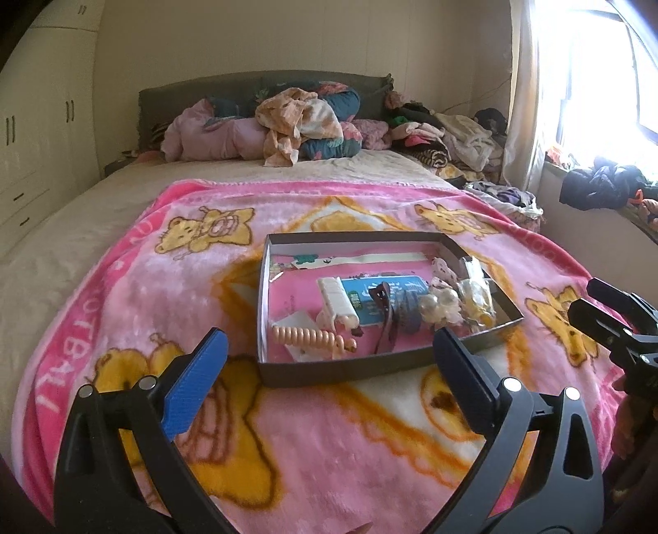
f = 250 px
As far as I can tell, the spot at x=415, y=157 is 59.6 inches from the camera.
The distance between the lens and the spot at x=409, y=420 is 7.0 inches.
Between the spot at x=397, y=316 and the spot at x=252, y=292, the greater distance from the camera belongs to the spot at x=252, y=292.
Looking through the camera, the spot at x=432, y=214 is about 23.1 inches away.
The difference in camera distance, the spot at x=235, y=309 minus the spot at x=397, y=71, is -57.6 inches.
